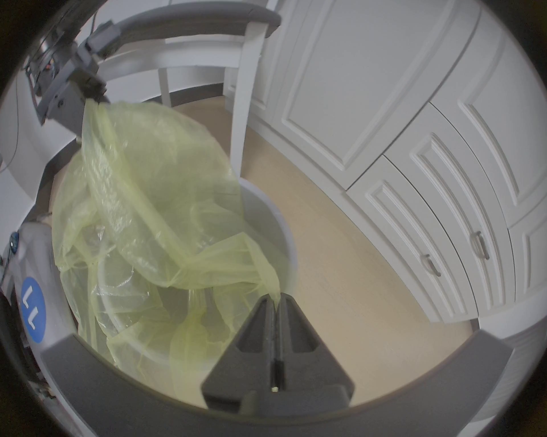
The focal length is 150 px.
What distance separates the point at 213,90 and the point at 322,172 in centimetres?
88.7

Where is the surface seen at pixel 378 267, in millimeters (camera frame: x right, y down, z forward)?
(395, 182, 471)

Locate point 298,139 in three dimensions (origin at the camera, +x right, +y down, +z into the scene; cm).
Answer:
(9.1, -29.3, 50.2)

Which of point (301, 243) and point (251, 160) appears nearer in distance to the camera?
point (301, 243)

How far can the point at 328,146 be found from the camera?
43.7 cm

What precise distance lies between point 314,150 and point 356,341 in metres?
0.64

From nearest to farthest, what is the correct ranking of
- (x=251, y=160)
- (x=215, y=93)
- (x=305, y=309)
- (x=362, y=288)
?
(x=305, y=309)
(x=362, y=288)
(x=251, y=160)
(x=215, y=93)

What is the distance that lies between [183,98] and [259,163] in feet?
2.27

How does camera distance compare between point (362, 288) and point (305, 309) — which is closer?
point (305, 309)

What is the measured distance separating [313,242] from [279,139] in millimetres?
436

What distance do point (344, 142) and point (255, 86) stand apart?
432 millimetres

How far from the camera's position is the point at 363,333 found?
0.34 m

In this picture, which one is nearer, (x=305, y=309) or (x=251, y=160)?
(x=305, y=309)

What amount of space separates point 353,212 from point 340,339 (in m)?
0.42

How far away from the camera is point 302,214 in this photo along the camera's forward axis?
1.619 ft

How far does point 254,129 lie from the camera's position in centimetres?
64.6

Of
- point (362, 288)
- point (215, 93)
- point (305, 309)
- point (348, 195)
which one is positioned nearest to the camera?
point (305, 309)

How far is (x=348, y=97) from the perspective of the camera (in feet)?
0.99

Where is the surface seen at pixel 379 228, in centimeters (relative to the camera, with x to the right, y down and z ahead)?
(36.5, 3.1, 44.6)

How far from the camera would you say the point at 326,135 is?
1.368 feet

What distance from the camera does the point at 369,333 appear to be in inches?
13.70

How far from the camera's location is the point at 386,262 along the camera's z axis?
48.9 centimetres

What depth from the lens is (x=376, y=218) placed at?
43.8 centimetres
